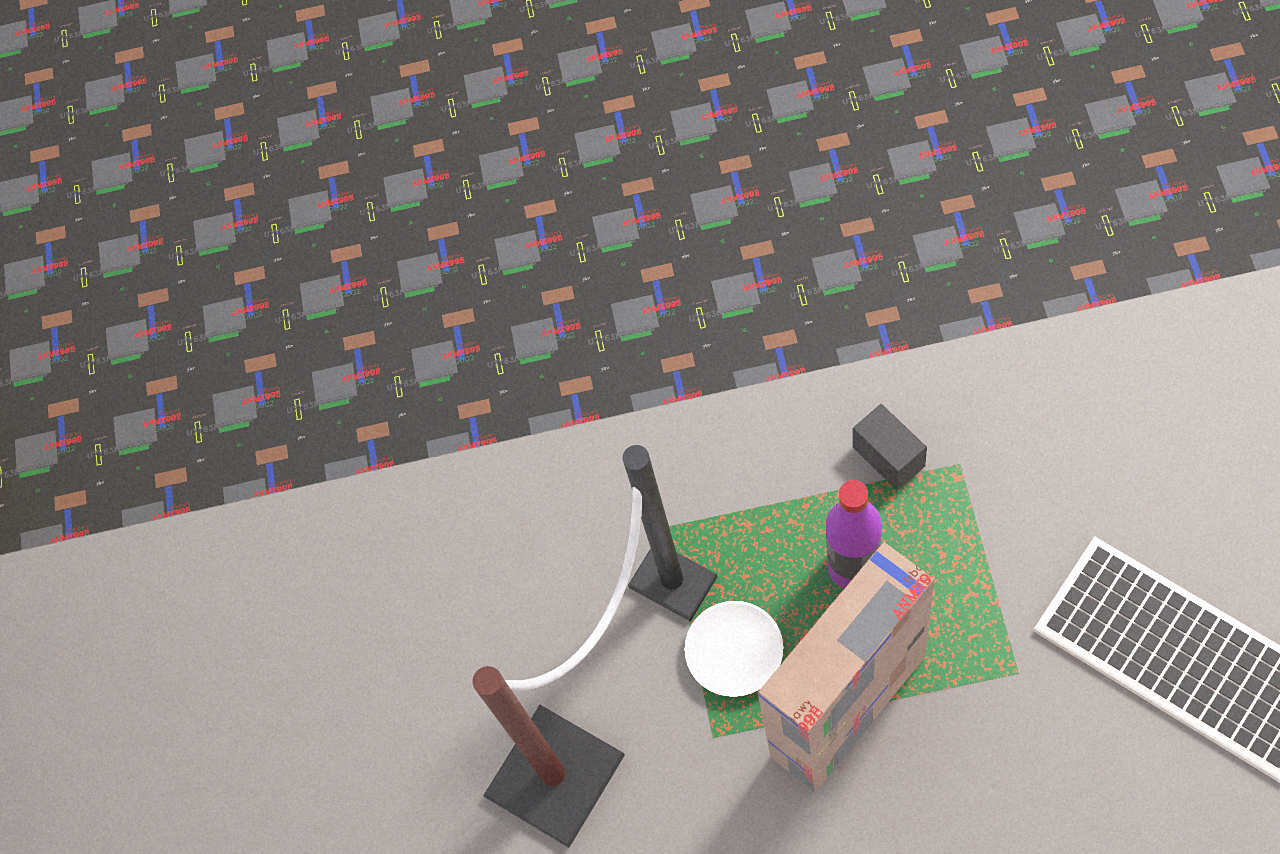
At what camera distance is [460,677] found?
2095 millimetres

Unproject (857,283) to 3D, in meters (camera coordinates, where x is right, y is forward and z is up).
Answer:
(0.374, 3.151, 0.247)

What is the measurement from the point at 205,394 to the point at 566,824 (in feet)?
4.817

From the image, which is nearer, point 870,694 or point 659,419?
point 870,694

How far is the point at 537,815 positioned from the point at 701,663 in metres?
0.248

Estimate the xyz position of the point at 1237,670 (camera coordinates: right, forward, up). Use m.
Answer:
(0.647, 1.985, -0.264)

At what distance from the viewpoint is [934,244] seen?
3164 mm

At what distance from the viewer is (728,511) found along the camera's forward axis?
7.015 ft

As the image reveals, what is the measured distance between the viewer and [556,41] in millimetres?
3414

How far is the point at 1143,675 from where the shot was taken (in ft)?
6.541

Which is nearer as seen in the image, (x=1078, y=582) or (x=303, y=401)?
(x=1078, y=582)

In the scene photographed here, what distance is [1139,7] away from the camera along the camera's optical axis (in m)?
3.304

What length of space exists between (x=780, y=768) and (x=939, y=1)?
1.813m

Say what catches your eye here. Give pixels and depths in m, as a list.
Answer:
- keyboard [1171,652]: 2.000 m
- box [889,446]: 2.082 m

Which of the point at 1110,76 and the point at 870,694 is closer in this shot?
the point at 870,694

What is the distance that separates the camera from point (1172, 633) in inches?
79.06

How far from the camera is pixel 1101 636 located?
6.622 feet

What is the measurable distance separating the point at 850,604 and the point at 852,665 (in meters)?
0.061
